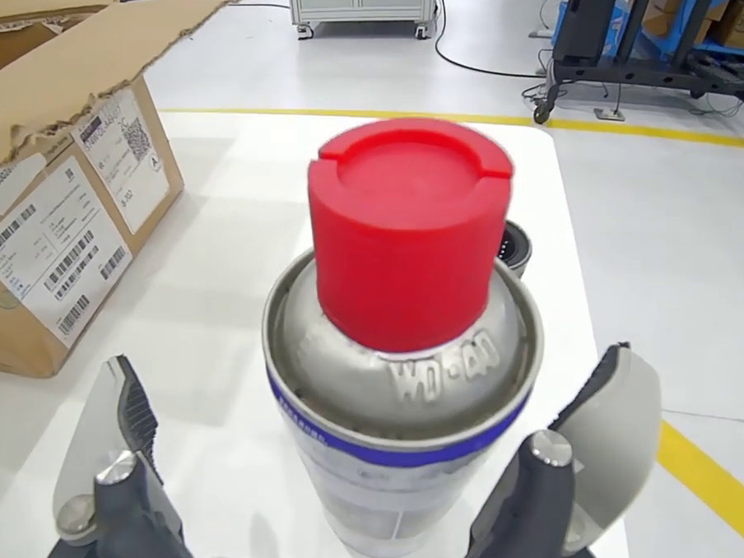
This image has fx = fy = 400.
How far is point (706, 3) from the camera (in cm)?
150.3
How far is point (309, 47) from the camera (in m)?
2.45
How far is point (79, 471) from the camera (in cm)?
8.1
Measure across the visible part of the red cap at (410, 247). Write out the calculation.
Real size ≈ 4.0 cm
Edge pixels: (410, 118), (410, 351)
Size in pixels = 351 − 118 = 233 px
